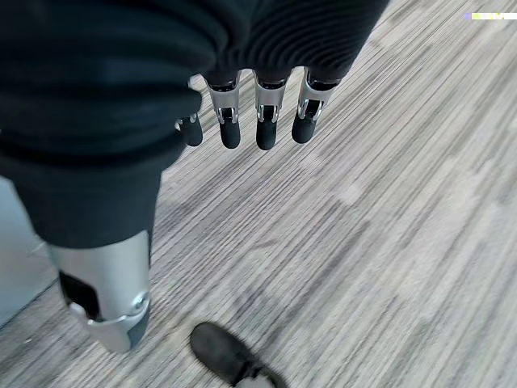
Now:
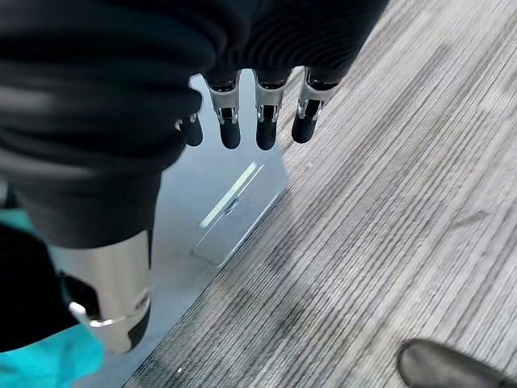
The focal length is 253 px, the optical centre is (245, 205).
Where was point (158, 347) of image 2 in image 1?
[11, 321]
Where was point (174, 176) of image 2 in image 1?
hidden
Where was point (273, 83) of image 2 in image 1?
on the gripper
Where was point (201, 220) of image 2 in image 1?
hidden
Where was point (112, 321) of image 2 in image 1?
on the gripper
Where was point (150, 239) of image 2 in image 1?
on the gripper
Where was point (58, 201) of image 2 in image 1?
on the gripper
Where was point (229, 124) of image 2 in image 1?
on the gripper
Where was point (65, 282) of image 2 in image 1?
on the gripper
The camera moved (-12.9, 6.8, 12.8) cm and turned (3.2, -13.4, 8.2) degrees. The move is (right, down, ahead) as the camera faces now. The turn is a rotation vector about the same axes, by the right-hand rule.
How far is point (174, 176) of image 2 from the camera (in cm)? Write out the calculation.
Match in image 1: hidden, so can't triangulate
Estimated depth ~ 19.6 cm
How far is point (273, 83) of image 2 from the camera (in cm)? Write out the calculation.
Match in image 1: it moves with the camera, so can't triangulate
Estimated depth ~ 11.9 cm
